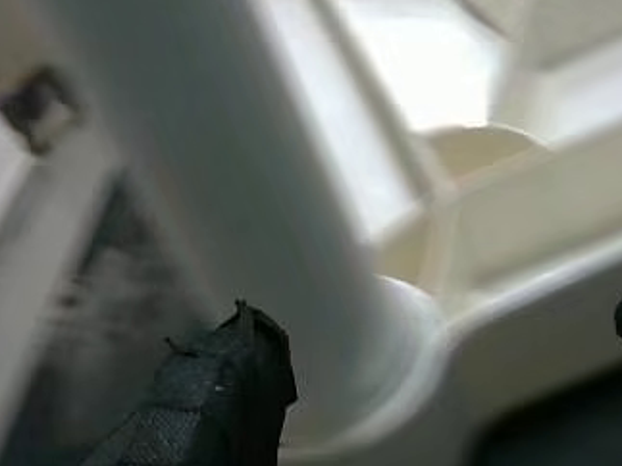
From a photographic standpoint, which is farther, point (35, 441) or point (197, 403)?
point (35, 441)

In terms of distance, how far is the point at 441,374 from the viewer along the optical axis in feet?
0.462

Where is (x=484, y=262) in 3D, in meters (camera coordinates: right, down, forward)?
(0.035, 0.006, 0.152)

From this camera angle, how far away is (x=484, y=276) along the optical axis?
0.500 ft

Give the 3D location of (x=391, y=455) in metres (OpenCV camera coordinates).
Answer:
(0.014, 0.040, 0.137)

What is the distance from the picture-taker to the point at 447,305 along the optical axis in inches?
5.93

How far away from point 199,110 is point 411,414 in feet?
0.213

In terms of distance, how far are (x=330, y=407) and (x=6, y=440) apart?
0.120 metres

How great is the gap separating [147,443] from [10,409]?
0.573 feet

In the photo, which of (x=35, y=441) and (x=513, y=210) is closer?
(x=513, y=210)

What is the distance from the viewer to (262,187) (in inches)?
4.58

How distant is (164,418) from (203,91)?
5.0 cm

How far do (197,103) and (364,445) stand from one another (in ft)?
0.217

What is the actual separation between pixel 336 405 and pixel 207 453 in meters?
0.066

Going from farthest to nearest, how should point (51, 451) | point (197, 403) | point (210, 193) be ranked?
1. point (51, 451)
2. point (210, 193)
3. point (197, 403)

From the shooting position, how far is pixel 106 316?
0.819 feet

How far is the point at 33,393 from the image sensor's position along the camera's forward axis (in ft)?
0.756

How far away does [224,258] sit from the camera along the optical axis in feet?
0.397

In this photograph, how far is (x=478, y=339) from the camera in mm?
144

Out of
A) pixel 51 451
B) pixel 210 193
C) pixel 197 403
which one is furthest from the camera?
pixel 51 451

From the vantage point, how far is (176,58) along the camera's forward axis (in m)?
0.107

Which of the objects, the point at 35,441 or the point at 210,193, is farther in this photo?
the point at 35,441

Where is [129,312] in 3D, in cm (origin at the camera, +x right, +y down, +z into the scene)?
(-5.5, 2.5, 24.7)
